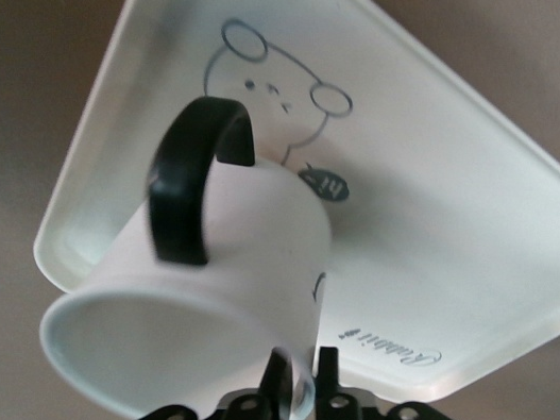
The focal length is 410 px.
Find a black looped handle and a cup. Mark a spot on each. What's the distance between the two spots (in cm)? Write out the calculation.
Black looped handle: pixel (211, 128), depth ≈ 11.1 cm
Cup: pixel (211, 279), depth ≈ 12.4 cm
Difference across the image ≈ 4.3 cm
Depth difference = 12.4 - 11.1 = 1.3 cm
Total distance = √(difference across the image² + depth difference²) = √(4.3² + 1.3²) = 4.5 cm
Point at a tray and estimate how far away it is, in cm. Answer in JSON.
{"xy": [473, 252], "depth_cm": 23.9}
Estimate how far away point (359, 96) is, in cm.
17.4
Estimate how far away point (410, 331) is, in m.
0.290
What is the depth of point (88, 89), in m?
0.168
